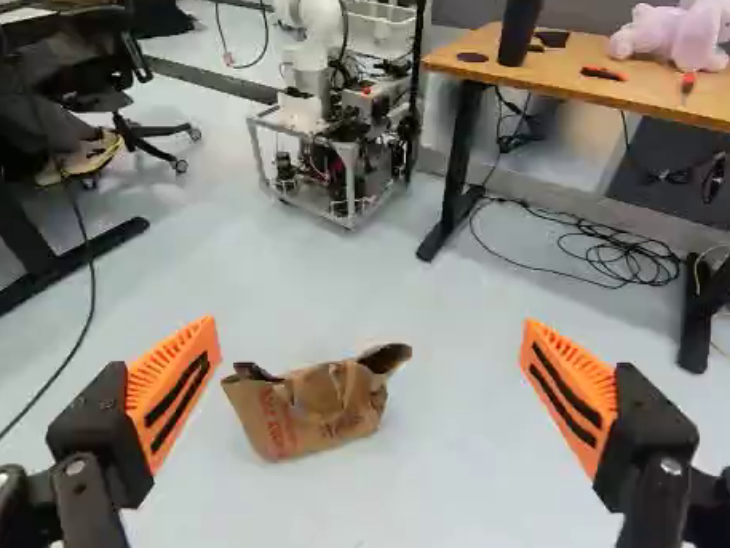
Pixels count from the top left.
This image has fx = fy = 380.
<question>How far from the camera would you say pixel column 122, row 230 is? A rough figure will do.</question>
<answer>152 centimetres</answer>
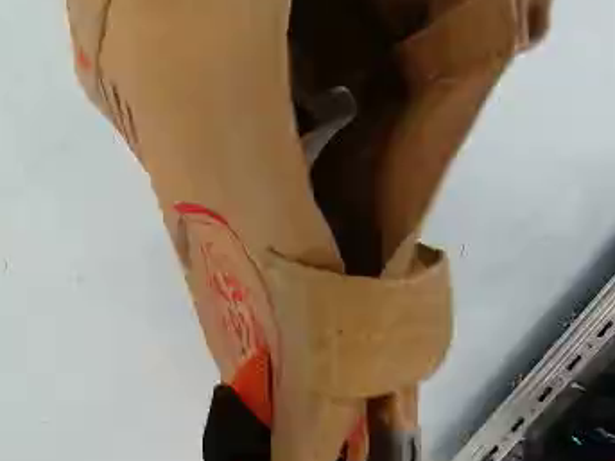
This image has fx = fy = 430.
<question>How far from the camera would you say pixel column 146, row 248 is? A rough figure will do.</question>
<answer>52 centimetres</answer>
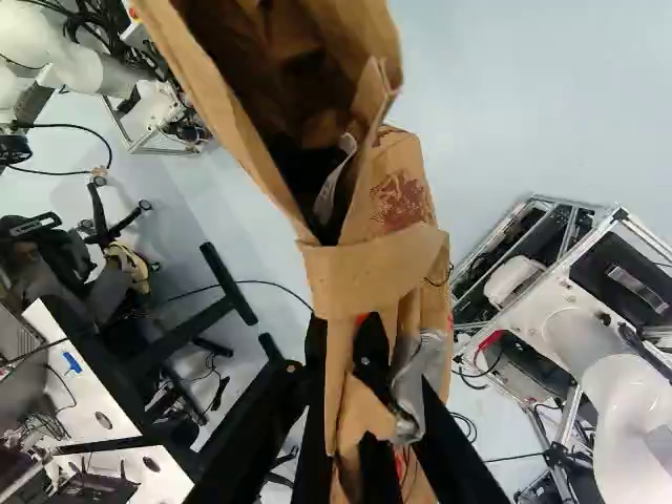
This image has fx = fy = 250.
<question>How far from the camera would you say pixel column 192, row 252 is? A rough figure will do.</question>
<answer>158 centimetres</answer>
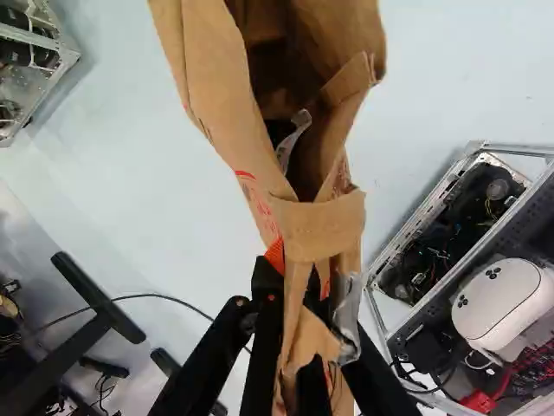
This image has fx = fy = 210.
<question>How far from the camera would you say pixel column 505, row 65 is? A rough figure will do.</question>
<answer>53 centimetres</answer>
